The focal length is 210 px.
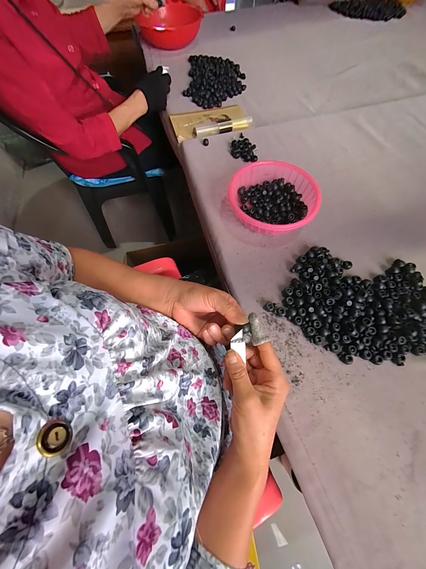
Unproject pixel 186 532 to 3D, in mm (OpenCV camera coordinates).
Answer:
(-18, 172, 147)

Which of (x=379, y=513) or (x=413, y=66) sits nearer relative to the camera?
(x=379, y=513)

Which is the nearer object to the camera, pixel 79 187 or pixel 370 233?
pixel 370 233

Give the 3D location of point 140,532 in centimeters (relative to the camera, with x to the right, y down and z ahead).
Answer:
(-4.6, 15.7, 13.4)

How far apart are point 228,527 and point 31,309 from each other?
28.6 cm

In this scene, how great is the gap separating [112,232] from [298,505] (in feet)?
4.430

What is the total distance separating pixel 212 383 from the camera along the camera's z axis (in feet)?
0.934

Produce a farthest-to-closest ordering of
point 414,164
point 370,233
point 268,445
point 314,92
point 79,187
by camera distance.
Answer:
point 79,187 → point 314,92 → point 414,164 → point 370,233 → point 268,445

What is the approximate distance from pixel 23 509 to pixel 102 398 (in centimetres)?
6.2

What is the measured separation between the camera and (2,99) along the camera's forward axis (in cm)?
46.1

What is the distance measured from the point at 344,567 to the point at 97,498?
30.5cm

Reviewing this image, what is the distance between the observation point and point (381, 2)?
35.83 inches

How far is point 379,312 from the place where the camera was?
337 mm

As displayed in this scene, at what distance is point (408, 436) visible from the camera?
287 millimetres

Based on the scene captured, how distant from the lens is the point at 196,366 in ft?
0.923

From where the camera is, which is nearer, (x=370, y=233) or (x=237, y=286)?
(x=237, y=286)

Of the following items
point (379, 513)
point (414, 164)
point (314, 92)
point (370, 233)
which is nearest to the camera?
point (379, 513)

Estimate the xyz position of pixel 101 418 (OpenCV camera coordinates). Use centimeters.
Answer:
(-8.2, 9.9, 15.5)

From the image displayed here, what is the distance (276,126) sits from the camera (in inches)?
22.20

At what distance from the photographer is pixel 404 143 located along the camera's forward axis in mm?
537

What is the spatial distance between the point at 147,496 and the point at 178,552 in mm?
38

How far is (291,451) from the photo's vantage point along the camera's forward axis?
279 millimetres

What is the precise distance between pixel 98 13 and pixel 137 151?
1.439 feet
